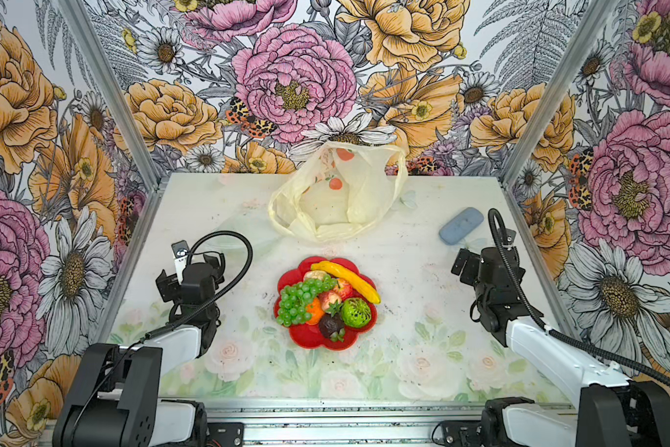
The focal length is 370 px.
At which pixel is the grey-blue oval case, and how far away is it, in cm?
(457, 228), 106.8 cm
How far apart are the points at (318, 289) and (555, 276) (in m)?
0.69
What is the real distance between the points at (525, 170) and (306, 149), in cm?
70.7
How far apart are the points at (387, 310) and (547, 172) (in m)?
0.63
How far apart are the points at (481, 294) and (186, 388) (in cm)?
65.7
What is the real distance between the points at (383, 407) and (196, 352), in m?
0.44
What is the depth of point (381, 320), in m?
0.93
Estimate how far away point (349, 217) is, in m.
1.11
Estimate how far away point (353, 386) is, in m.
0.83
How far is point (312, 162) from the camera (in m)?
1.03
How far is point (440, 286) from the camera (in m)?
0.99
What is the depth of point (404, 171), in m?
1.02
